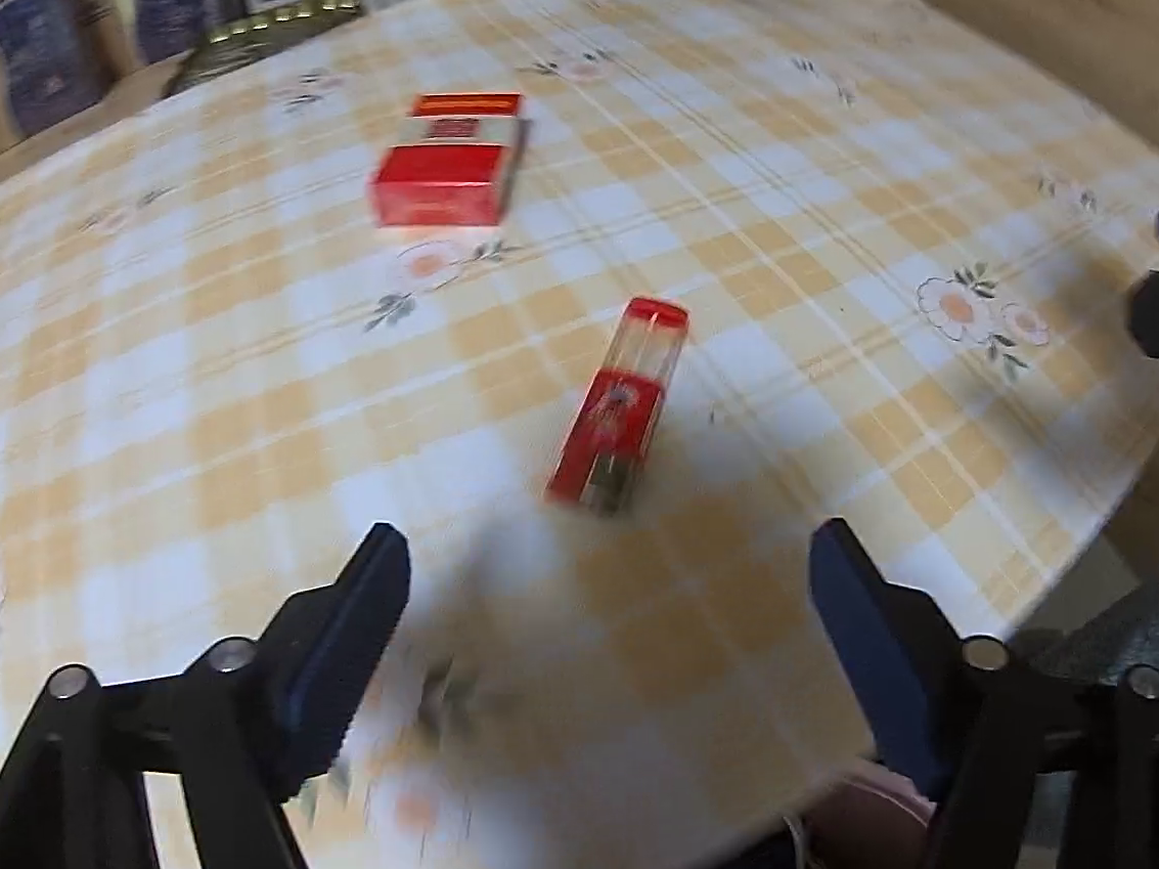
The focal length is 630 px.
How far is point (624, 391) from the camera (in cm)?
19.6
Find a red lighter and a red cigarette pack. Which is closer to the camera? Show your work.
Red lighter: at (623, 403), depth ≈ 19.3 cm
Red cigarette pack: at (452, 173), depth ≈ 25.2 cm
Compare the depths: 19.3 < 25.2
Closer to the camera: red lighter
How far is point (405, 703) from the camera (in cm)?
14.0
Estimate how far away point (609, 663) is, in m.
0.15
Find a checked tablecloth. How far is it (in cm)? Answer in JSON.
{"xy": [150, 396], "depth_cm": 19.9}
